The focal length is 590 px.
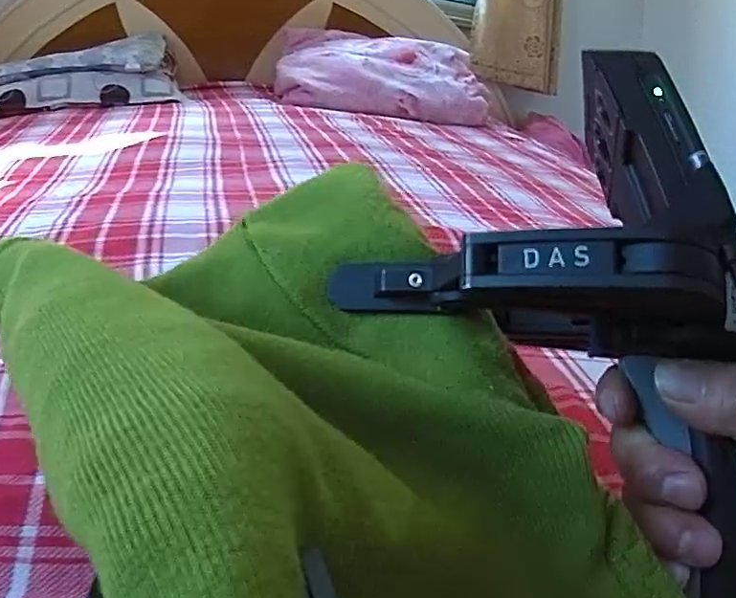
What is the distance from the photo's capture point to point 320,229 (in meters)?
0.24

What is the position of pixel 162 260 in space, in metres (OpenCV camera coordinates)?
(-0.183, -0.038, 0.506)

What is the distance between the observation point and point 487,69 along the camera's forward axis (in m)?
1.91

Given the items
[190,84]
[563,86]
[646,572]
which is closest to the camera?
[646,572]

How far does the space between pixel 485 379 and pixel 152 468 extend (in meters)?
0.13

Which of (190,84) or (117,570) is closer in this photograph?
(117,570)

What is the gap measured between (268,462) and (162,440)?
0.02 meters

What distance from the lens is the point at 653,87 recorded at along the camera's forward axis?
180mm

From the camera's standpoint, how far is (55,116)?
1239mm

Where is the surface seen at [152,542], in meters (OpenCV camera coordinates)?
(-0.035, 0.040, 0.086)

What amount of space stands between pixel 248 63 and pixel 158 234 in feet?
4.59

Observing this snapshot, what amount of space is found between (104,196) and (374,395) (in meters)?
0.61

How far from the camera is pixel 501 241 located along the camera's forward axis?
0.563 feet

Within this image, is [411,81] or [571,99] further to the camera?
[571,99]

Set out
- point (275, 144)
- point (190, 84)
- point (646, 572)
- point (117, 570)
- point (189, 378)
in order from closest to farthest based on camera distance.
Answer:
point (117, 570) < point (189, 378) < point (646, 572) < point (275, 144) < point (190, 84)

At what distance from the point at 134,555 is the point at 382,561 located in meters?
0.07

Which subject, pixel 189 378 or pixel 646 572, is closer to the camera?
pixel 189 378

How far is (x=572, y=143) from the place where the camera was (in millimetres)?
1888

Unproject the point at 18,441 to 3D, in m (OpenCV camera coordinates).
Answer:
(-0.194, 0.076, 0.279)

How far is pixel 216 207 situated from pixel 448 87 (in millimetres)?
1057

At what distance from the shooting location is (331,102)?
4.761 ft

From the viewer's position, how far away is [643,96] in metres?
0.18

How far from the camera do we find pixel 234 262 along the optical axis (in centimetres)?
23.3
